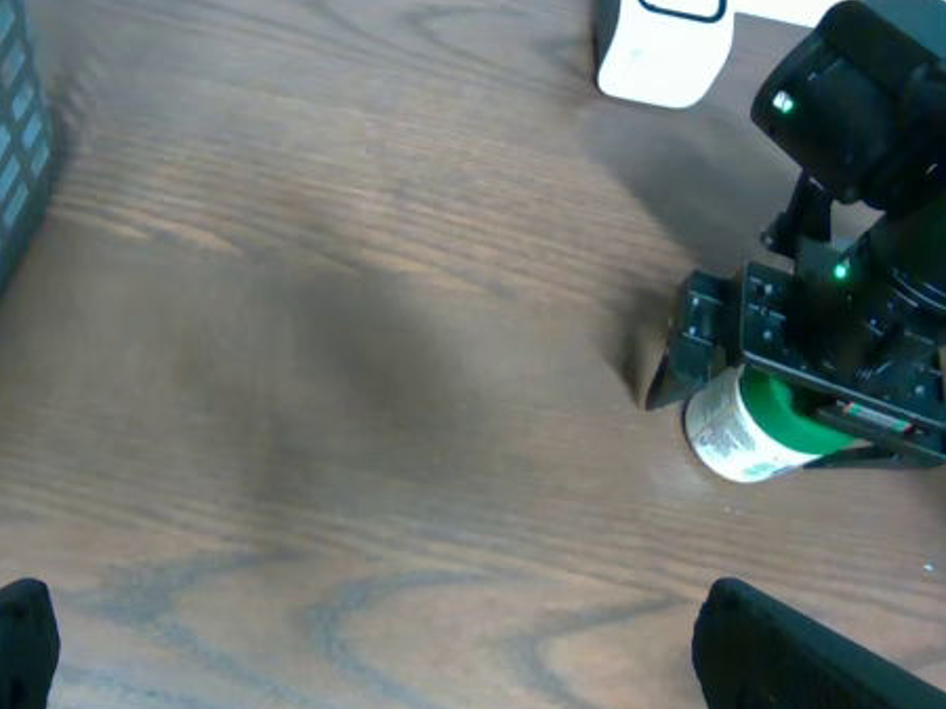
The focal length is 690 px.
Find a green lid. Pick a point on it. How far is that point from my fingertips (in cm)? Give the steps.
Where the fingertips would meet: at (365, 617), depth ≈ 9.5 cm
Green lid: at (770, 396), depth ≈ 34.9 cm
Forward = object depth − fingertip depth = 34.9 − 9.5 = 25.4 cm
Right of the fingertips ≈ 20.6 cm
Down from the fingertips ≈ -2.3 cm
Total distance = √(forward² + right² + down²) = √(25.4² + 20.6² + (-2.3)²) = 32.8 cm
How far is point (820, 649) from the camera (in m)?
0.072
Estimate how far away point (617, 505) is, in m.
0.406
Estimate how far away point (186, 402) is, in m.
0.392
